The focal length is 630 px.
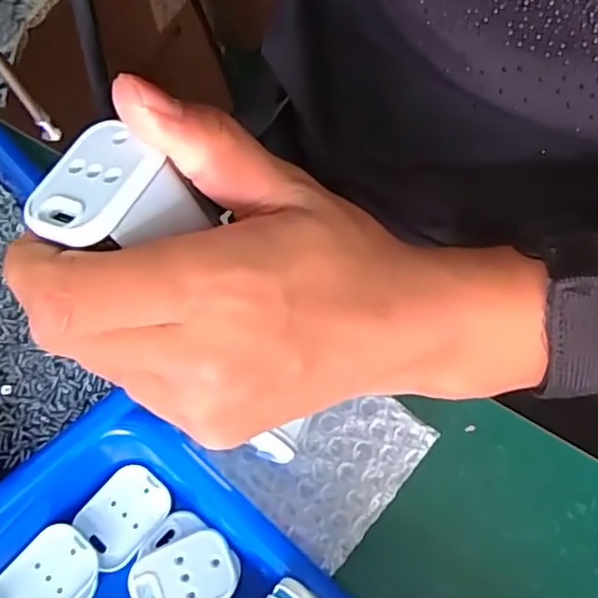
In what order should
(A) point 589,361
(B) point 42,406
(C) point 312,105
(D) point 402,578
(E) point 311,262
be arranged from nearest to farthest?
(E) point 311,262
(A) point 589,361
(D) point 402,578
(B) point 42,406
(C) point 312,105

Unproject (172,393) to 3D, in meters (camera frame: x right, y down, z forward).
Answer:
(-0.038, 0.028, 0.192)

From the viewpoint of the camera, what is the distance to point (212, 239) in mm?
171

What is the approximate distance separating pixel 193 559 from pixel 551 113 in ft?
0.722

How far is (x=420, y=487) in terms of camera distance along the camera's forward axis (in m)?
0.277

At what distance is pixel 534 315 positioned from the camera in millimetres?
204

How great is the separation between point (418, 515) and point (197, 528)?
0.094m

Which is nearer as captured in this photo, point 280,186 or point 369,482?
point 280,186

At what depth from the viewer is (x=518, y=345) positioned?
0.685 feet

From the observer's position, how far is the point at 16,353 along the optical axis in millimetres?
296

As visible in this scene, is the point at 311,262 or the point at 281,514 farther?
the point at 281,514

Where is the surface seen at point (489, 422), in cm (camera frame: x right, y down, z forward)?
(8.8, 5.8, 28.9)

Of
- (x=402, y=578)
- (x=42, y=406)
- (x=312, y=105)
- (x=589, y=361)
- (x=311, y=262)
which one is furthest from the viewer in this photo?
(x=312, y=105)

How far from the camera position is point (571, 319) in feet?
0.652

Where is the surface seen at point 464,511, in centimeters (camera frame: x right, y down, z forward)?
(7.2, 9.2, 27.1)

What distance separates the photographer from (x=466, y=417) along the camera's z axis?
29.0 centimetres

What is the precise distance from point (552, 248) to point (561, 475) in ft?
0.404

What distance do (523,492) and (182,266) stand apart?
194mm

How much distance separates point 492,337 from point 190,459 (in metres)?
0.138

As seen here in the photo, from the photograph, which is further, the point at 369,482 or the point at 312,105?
the point at 312,105

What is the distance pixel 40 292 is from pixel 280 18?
222 mm

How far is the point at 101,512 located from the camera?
27.4 cm

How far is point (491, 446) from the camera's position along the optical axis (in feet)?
0.931
